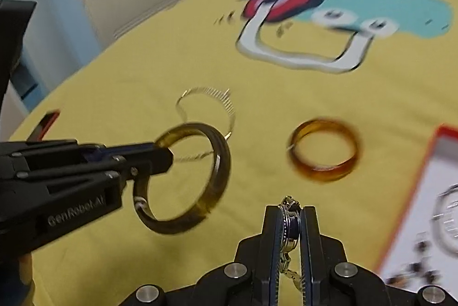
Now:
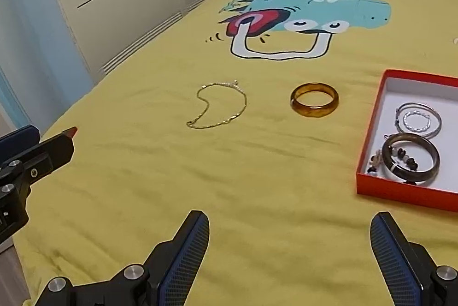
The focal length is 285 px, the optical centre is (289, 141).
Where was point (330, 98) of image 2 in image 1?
[349, 151]
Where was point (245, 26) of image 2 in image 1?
[265, 8]
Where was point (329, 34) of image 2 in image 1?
[368, 38]
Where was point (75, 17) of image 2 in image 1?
out of view
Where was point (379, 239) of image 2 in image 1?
on the gripper
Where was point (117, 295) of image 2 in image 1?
on the gripper
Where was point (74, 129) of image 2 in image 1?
[57, 114]
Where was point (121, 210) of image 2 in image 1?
[66, 249]
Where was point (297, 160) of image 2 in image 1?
hidden
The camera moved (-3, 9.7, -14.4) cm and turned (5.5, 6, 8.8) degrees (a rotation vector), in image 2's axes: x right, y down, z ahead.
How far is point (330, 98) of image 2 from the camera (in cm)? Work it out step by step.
Same point in image 1: (349, 151)
Lens distortion: small
Corrected for the turn = (349, 151) rotated by (-5.5, -6, -8.8) degrees = (322, 171)
Disparity in y = 171 - 98 = 73 px
Pixels from centre = 171 - 141 = 30 px
Depth = (focal length * move down - pixels from centre * move ahead) / disparity = (285 * 9.7 - 30 * (-14.4)) / 73 = (2764.5 - (-432)) / 73 = 3196.5 / 73 = 43.8 cm
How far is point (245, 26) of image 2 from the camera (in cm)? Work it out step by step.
Same point in image 1: (265, 8)
Lens distortion: too large to triangulate
Depth: about 72.9 cm
